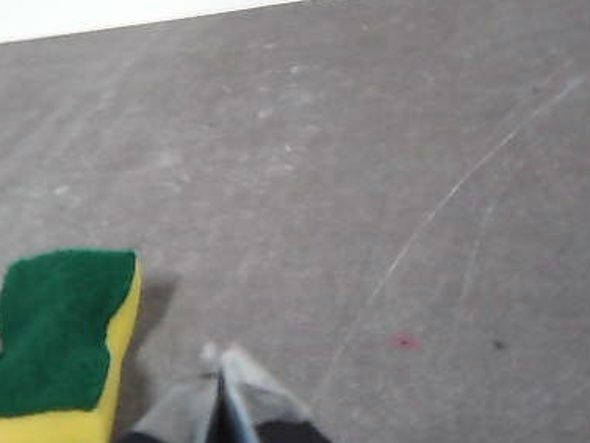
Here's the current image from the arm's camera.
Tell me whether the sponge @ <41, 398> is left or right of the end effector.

left

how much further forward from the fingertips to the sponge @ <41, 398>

112 mm

